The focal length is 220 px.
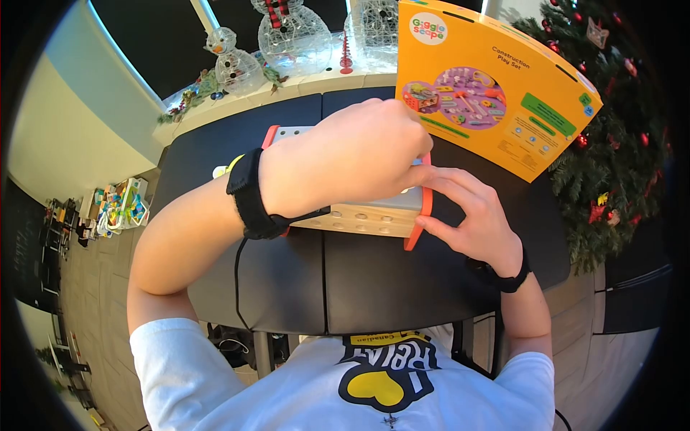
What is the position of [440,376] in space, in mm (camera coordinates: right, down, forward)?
(139, 234, 222)

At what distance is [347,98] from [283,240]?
1.534 ft

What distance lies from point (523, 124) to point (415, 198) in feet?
1.01

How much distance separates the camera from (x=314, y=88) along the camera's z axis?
4.082 ft

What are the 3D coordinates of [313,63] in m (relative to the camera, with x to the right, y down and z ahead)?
(-0.167, -0.892, 1.116)

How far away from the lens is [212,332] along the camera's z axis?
0.69 metres

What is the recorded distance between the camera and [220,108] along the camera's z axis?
126.4cm

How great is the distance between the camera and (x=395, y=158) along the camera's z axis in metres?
0.15

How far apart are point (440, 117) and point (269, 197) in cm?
43.1

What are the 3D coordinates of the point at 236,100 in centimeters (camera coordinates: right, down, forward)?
(-70.4, -73.4, 122.2)

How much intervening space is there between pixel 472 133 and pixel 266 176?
45.5 cm

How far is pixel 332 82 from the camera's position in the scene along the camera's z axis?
1188 mm

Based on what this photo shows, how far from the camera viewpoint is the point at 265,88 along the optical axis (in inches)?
47.31

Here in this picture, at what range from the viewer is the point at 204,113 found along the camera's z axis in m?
1.31

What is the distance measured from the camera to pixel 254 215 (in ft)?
0.47

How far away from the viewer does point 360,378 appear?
230mm

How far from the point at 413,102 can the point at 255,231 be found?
431mm

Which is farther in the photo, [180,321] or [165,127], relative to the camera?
[165,127]

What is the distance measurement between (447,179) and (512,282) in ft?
0.56
